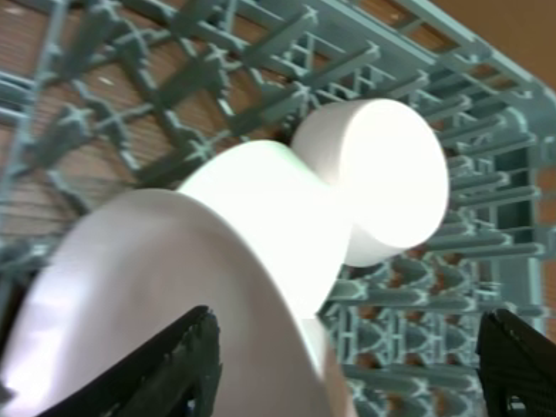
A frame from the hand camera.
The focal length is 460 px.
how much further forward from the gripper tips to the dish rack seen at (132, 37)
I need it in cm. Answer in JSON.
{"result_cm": 19.4}
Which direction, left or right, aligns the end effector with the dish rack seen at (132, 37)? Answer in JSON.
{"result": "left"}
